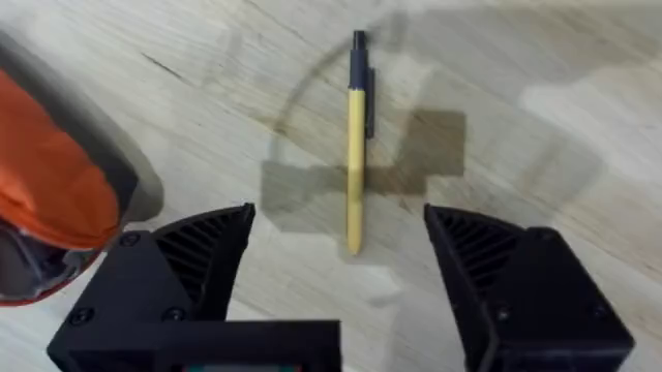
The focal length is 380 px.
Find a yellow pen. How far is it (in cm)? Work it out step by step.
Position in the image: (359, 119)
Edges: (356, 253), (363, 31)
Size in pixels = sqrt((363 - 356)**2 + (253 - 31)**2) = 222 px
Real size ~ 14.7 cm
Depth = focal length * real size / size in pixels = 380 * 14.7 / 222 = 25.2 cm
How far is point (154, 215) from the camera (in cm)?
28.9
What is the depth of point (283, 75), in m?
0.246
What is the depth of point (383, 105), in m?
0.242
